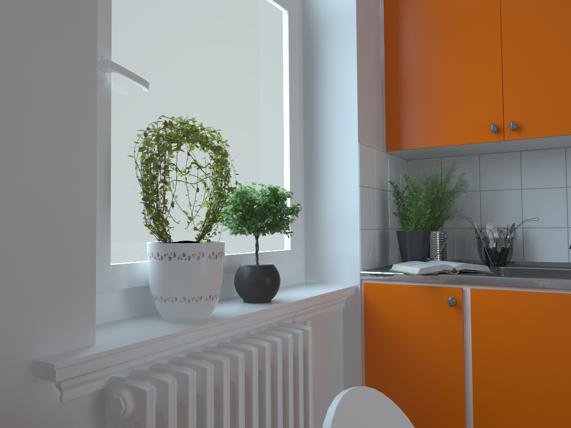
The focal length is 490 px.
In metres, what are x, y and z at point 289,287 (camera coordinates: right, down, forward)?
(0.08, 0.33, 2.05)

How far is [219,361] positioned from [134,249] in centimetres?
40

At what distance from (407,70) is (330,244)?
0.91 meters

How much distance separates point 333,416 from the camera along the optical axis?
49 centimetres

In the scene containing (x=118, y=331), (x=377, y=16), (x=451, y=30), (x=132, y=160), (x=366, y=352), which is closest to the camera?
(x=118, y=331)

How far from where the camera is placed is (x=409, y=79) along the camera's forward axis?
2325 mm

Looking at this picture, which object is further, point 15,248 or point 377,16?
point 377,16

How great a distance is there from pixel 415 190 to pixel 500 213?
1.72 feet

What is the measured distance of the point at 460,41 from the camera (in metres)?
2.21

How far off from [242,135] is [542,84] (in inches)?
49.4

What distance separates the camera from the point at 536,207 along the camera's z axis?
2344 mm

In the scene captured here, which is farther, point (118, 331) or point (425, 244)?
point (425, 244)

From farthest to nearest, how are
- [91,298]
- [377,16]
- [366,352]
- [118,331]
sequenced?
[377,16] > [366,352] > [118,331] > [91,298]

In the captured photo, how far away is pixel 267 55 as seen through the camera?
6.56 feet

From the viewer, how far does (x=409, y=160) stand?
2.68 metres

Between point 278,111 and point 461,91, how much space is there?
838 mm

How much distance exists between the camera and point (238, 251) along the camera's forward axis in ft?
5.90

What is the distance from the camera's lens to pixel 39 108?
967 millimetres

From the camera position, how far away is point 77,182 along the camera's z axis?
104cm

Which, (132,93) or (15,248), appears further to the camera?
(132,93)

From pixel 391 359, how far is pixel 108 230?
1.30 metres

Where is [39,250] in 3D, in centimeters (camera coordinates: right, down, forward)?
(-45, 8, 96)

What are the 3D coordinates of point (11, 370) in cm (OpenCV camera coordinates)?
(-48, 30, 91)
